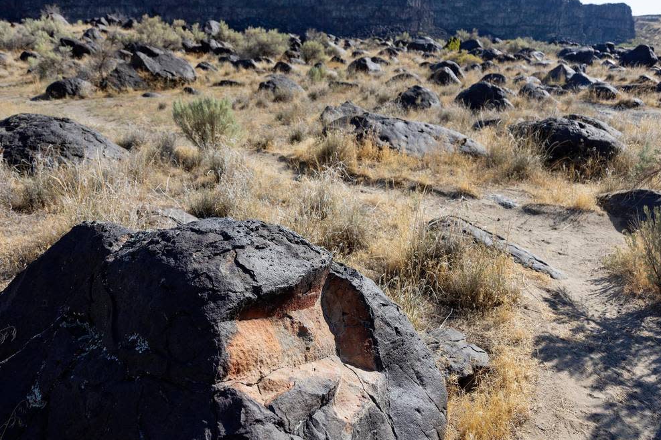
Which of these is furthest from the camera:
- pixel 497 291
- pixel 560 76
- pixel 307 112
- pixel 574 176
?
pixel 560 76

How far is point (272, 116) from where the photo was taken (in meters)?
11.3

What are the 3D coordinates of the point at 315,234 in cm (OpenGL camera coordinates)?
(-14, -13, -415)

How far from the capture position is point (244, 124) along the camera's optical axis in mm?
10292

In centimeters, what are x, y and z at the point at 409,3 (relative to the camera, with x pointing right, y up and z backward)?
(911, 2497, -5273)

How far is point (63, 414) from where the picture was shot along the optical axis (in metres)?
1.61

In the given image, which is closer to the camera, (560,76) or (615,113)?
(615,113)

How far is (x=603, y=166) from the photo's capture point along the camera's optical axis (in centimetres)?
705

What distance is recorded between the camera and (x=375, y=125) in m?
7.98

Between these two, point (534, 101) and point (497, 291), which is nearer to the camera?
point (497, 291)

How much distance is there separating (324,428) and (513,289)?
2569 mm

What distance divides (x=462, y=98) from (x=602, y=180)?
19.5 ft

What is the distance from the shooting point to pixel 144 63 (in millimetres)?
15402

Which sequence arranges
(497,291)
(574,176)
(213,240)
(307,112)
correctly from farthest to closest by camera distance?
1. (307,112)
2. (574,176)
3. (497,291)
4. (213,240)

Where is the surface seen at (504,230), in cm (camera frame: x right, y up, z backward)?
(205, -12, -534)

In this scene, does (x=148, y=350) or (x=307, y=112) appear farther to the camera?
(x=307, y=112)

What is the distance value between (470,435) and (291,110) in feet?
32.3

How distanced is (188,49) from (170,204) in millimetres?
21423

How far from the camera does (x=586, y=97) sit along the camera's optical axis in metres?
14.3

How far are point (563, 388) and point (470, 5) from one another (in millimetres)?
62549

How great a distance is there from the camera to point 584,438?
2409 mm

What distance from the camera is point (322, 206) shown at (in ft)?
15.2

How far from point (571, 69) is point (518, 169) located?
13944 millimetres
